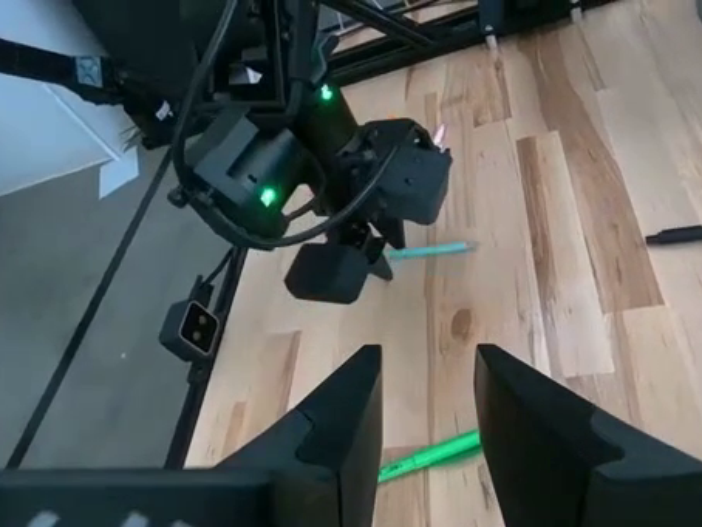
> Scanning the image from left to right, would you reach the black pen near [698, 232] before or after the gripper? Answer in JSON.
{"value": "after"}
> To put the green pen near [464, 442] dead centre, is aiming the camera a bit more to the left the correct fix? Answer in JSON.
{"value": "no"}
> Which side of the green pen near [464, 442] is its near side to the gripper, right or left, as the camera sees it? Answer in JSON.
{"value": "left"}
